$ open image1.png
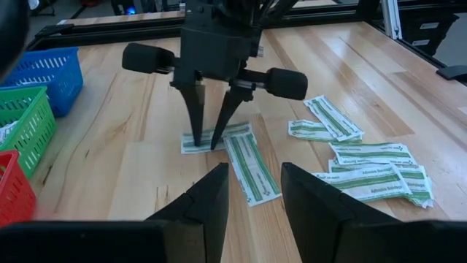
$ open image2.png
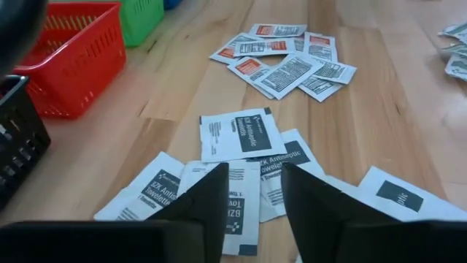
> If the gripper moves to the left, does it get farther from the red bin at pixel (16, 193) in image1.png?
No.
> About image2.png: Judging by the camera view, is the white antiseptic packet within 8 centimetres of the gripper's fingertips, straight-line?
No.
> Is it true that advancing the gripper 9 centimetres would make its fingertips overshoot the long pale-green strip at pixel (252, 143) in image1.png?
No.
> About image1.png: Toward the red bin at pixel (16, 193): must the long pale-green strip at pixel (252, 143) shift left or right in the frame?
Left.
